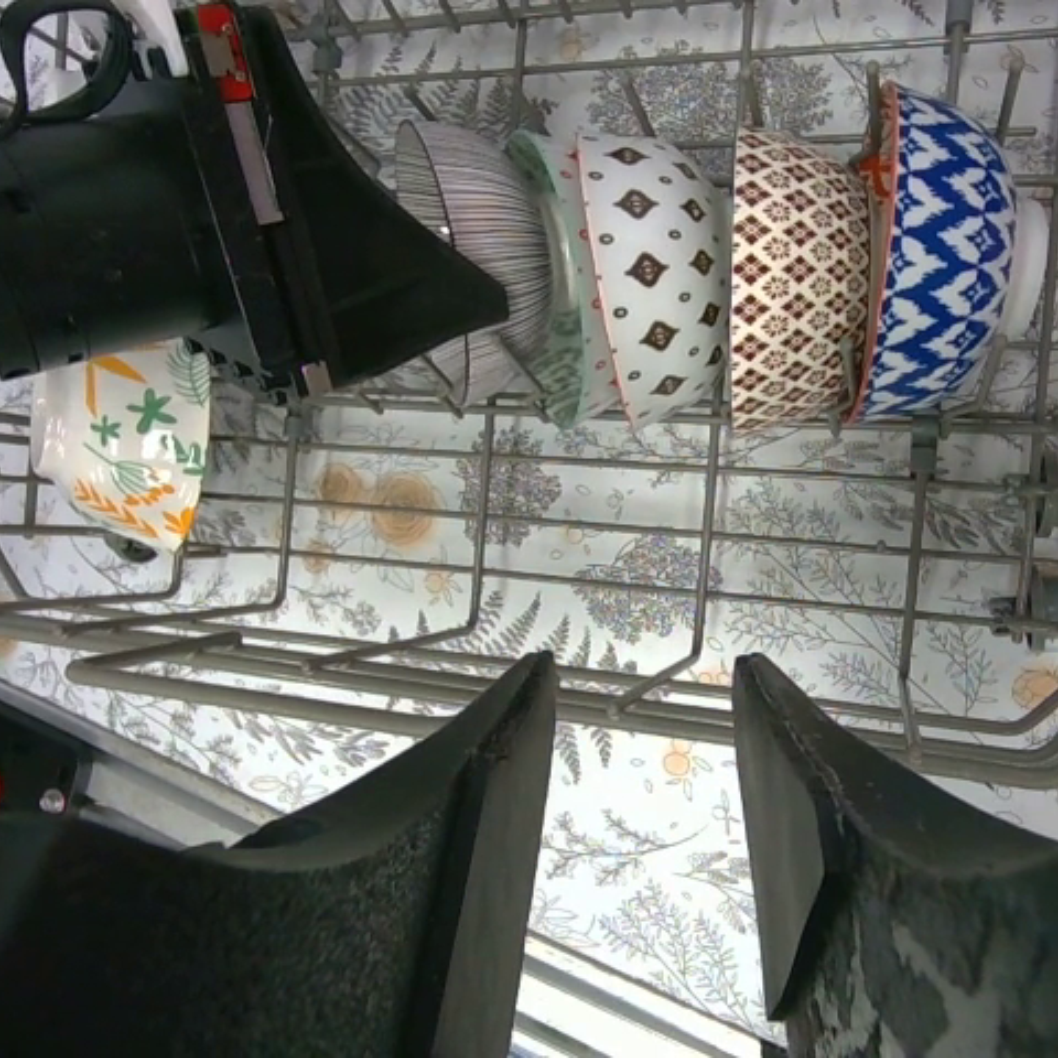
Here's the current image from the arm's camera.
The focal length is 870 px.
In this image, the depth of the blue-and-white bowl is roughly 25.5 cm.
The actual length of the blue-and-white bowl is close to 9.4 cm.
